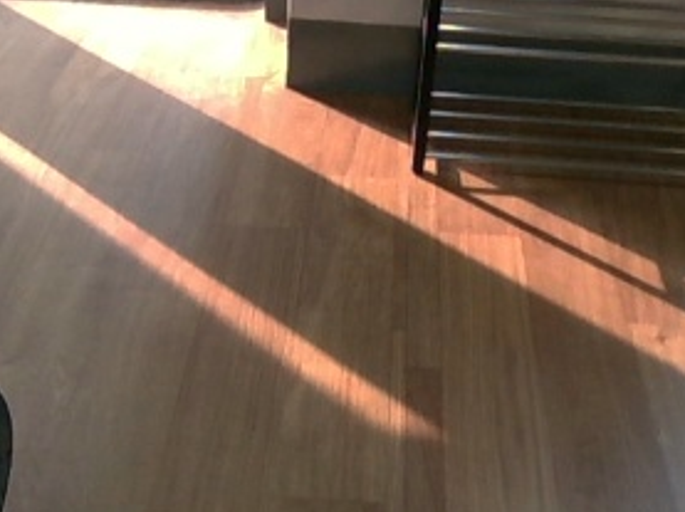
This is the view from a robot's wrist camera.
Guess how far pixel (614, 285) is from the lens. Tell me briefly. 1.061 m, roughly.
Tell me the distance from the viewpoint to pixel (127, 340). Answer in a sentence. It's 0.964 m away.
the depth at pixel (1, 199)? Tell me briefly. Looks like 1.154 m.
